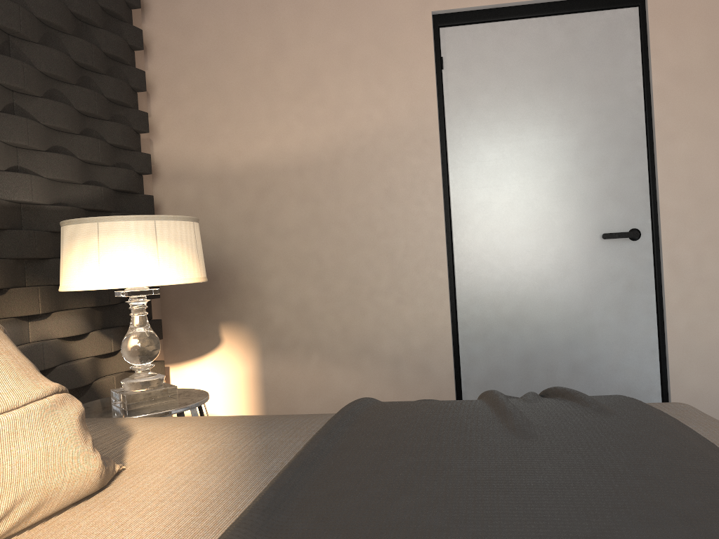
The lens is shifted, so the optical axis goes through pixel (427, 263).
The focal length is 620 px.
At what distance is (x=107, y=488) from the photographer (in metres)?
0.86

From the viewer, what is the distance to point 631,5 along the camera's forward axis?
2.89 metres

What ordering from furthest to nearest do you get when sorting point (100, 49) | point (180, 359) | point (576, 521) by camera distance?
point (180, 359)
point (100, 49)
point (576, 521)

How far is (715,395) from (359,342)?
1.68 metres

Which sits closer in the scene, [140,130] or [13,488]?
[13,488]

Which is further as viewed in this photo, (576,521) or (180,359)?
(180,359)

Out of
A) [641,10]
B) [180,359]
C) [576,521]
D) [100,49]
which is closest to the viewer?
[576,521]

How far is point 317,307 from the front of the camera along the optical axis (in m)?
3.05

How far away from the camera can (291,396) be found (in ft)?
10.1

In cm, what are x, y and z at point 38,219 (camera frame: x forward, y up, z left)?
(225, 16, 142)

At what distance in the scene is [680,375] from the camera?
112 inches

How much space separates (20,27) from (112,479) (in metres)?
1.98

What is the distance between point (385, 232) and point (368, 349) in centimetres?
58

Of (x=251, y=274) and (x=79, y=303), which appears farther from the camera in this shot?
(x=251, y=274)

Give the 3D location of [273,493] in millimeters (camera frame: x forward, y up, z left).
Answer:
(721, -268, 180)

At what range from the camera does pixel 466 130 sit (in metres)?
3.01

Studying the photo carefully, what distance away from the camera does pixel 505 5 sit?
2.95 meters

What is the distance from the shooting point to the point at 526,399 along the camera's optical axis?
1249mm

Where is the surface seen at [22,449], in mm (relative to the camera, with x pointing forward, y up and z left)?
(687, -207, 451)

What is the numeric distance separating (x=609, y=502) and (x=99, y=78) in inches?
109

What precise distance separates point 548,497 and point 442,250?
2.30 metres

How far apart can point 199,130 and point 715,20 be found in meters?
2.52

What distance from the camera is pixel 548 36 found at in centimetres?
295
